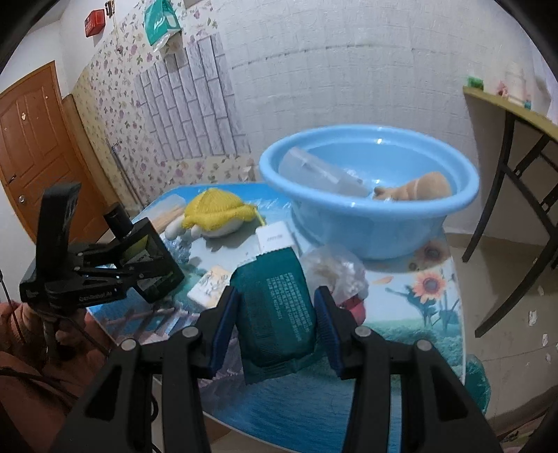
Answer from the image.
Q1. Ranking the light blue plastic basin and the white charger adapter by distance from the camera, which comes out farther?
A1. The white charger adapter

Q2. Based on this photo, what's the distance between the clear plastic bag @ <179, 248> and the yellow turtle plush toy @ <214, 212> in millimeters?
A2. 95 millimeters

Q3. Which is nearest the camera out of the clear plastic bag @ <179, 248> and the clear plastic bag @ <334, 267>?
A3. The clear plastic bag @ <334, 267>

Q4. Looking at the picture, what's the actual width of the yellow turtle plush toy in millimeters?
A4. 60 millimeters

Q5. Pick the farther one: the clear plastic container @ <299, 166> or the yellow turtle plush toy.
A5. The yellow turtle plush toy

